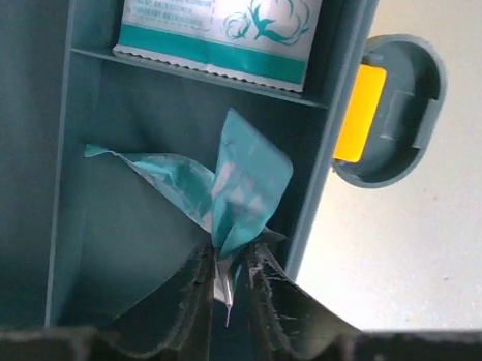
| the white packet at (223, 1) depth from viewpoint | 13.0 centimeters |
